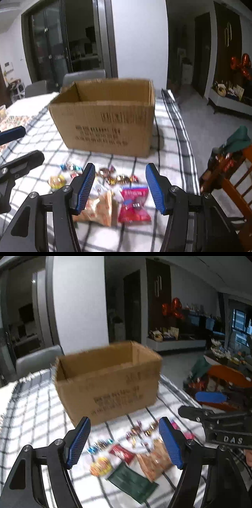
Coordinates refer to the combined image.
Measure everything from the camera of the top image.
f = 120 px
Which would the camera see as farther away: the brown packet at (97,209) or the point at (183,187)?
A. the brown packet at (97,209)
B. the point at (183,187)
B. the point at (183,187)
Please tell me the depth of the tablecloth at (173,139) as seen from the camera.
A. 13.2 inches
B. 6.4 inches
A. 13.2 inches
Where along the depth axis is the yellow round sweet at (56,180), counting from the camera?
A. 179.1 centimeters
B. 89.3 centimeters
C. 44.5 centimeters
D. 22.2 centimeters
D. 22.2 centimeters
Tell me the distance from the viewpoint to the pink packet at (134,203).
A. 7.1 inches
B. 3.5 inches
A. 7.1 inches
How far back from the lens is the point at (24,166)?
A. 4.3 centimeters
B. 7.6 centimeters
B. 7.6 centimeters
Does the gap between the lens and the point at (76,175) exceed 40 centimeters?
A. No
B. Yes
A. No
